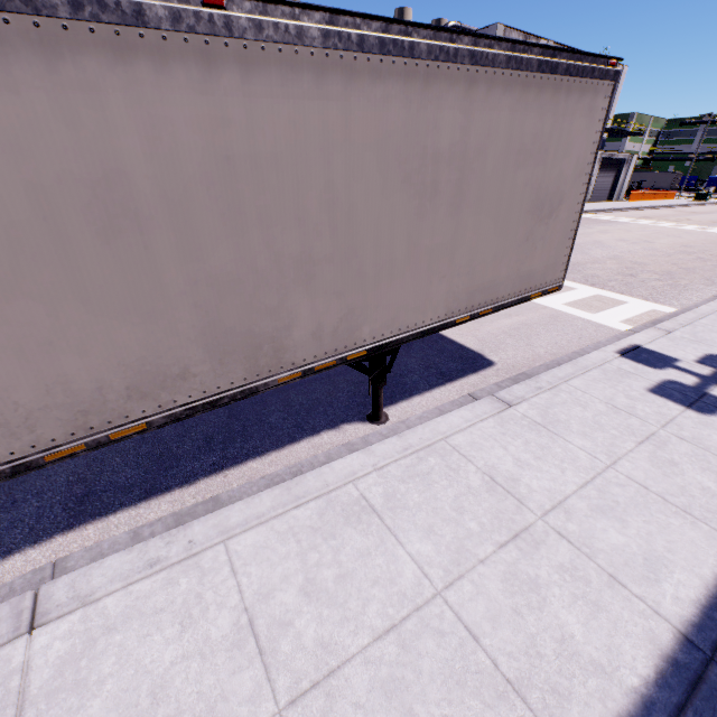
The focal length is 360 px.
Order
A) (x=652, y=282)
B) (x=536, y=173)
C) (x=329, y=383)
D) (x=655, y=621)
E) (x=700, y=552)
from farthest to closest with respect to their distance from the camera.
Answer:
(x=652, y=282) > (x=329, y=383) > (x=536, y=173) > (x=700, y=552) > (x=655, y=621)

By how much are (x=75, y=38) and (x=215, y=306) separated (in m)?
1.66

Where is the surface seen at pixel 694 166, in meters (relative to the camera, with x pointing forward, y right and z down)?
(78.12, 73.12, -41.87)

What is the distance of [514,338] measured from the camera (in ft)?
24.4

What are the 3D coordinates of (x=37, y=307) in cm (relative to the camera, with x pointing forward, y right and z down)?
(230, -206, -33)

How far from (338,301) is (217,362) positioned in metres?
1.26

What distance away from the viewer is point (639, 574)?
9.32 feet

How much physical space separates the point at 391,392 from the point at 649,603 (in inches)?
140

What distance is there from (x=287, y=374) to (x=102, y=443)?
158 cm

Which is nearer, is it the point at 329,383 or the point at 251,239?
the point at 251,239

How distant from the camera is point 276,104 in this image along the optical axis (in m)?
2.55

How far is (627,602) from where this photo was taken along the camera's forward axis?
8.71 ft

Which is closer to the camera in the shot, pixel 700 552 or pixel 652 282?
pixel 700 552

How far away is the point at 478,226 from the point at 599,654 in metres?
3.90

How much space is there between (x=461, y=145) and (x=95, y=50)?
294cm

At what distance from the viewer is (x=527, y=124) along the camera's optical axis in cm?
390

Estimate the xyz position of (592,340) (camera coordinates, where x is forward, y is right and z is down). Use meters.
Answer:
(7.49, 4.88, -0.39)

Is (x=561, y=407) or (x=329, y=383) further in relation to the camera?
(x=329, y=383)

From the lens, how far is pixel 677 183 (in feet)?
210

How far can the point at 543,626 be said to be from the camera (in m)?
2.50

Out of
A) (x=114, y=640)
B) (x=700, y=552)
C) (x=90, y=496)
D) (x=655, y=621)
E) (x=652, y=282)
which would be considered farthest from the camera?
(x=652, y=282)

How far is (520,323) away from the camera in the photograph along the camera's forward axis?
822 cm

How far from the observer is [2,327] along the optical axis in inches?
88.6
